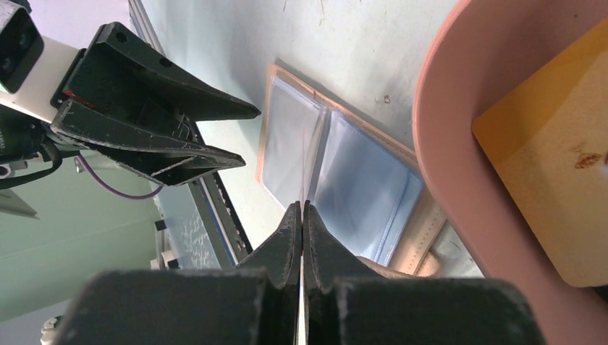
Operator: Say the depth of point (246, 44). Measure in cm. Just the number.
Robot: 25.8
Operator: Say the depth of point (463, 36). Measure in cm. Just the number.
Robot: 8.0
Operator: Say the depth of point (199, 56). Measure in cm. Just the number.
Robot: 36.1
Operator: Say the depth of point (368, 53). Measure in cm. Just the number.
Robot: 15.4
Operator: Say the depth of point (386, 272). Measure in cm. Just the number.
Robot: 15.6
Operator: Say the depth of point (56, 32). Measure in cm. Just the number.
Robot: 62.4
